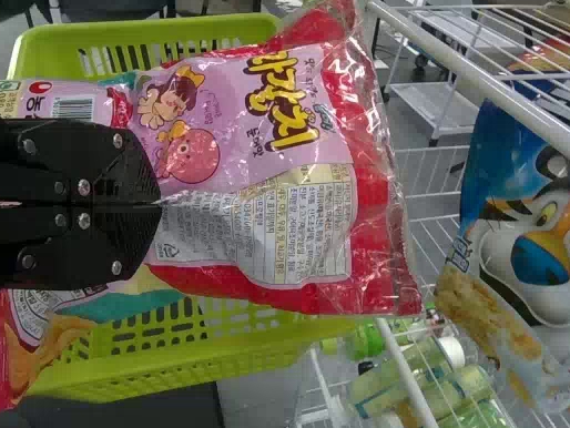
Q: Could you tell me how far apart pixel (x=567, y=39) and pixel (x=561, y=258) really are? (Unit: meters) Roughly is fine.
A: 0.21 m.
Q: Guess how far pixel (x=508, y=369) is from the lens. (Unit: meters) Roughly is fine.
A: 0.39 m.
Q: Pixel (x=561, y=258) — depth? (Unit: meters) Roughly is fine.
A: 0.35 m.
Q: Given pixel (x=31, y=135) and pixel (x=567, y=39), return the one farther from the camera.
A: Pixel (x=567, y=39).
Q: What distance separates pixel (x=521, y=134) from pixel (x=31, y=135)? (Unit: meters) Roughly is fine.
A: 0.38 m.
